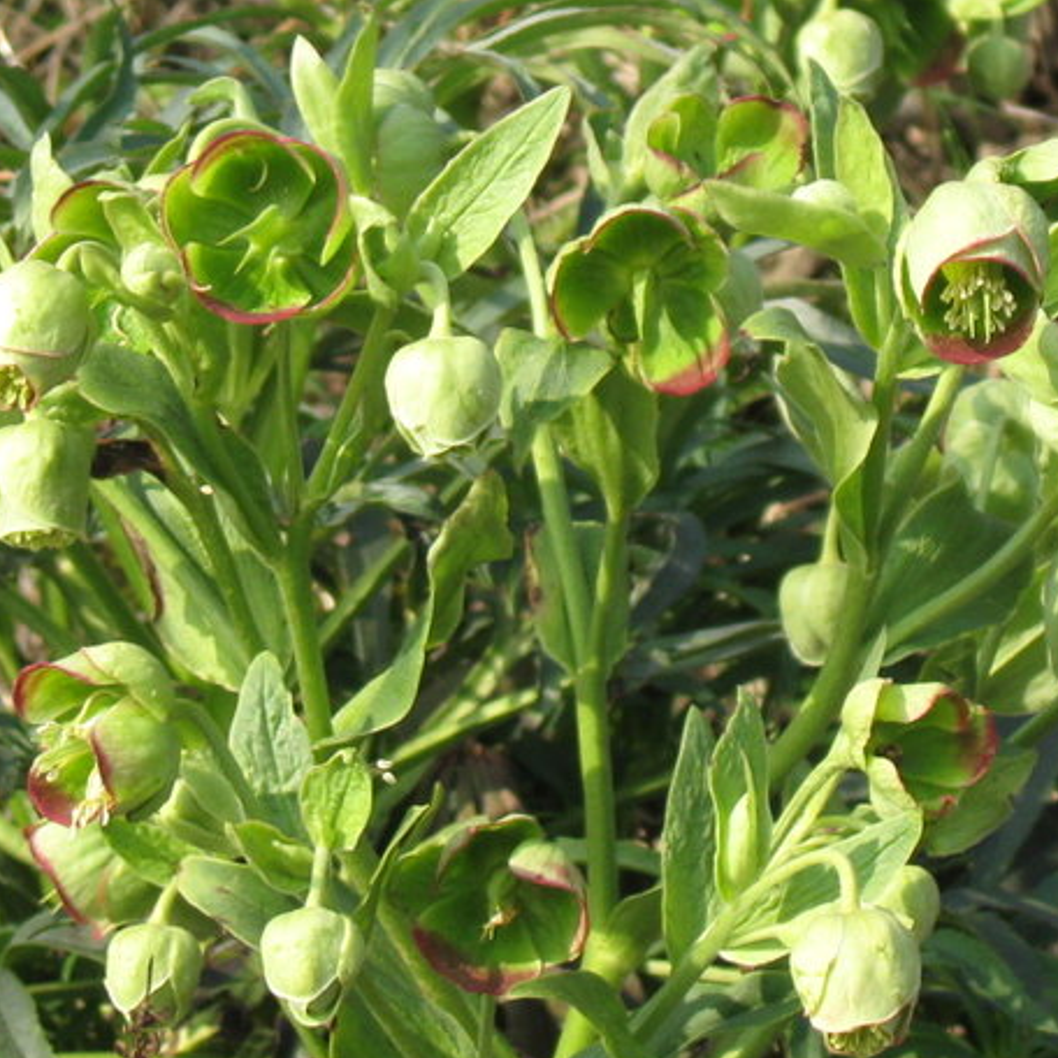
(1) Does the nodding flower head at x=975, y=270 measure less than 12 mm from side to side?
Solution: nope
(2) Longest side of the narrow green leaf at x=687, y=841 — how long? A rough figure will do. Use a full sentence.
Solution: The estimate for the length of the narrow green leaf at x=687, y=841 is 34 mm.
